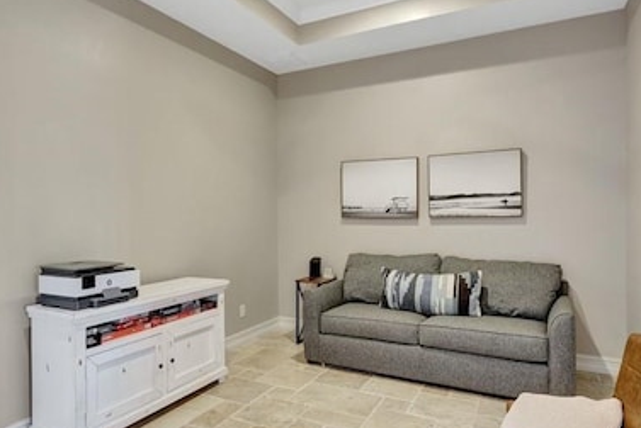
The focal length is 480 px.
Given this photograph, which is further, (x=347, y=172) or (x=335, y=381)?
(x=347, y=172)

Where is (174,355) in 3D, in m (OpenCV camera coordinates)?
(-0.95, 0.92, 3.03)

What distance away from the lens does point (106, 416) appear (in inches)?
101

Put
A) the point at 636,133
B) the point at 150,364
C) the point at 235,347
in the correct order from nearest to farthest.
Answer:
the point at 150,364
the point at 636,133
the point at 235,347

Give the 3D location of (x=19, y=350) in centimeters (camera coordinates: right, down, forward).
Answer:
(-168, 76, 256)

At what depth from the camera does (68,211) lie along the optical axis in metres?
2.85

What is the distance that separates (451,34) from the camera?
4.10 meters

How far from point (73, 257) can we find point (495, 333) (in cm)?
276

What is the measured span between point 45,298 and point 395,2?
10.9 feet

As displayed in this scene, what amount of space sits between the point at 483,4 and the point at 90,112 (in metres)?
2.87

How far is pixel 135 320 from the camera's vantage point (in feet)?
9.11

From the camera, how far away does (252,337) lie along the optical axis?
4549 millimetres

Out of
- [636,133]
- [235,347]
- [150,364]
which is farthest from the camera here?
[235,347]

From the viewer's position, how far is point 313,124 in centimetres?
490

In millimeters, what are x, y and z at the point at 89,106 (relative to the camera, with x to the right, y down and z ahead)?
(-1491, -692, 2989)

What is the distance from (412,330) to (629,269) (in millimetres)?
1627

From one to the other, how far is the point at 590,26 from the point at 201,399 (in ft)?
13.0

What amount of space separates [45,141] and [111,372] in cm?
139

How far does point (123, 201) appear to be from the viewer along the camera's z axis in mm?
3238

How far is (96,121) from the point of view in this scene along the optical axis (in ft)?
9.96

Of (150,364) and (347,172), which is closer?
(150,364)

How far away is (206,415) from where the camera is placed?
295 centimetres

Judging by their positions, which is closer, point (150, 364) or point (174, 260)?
point (150, 364)
